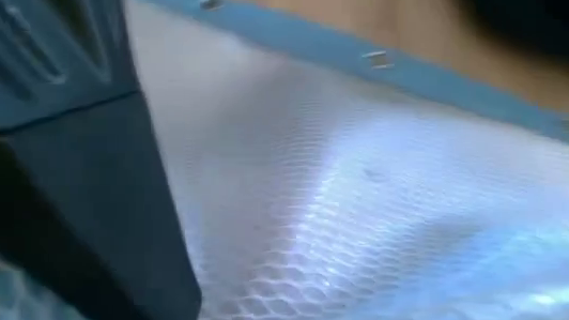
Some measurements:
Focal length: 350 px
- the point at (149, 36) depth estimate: 7.9 inches
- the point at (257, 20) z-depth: 8.5 inches
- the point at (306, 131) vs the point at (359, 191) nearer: The point at (359, 191)
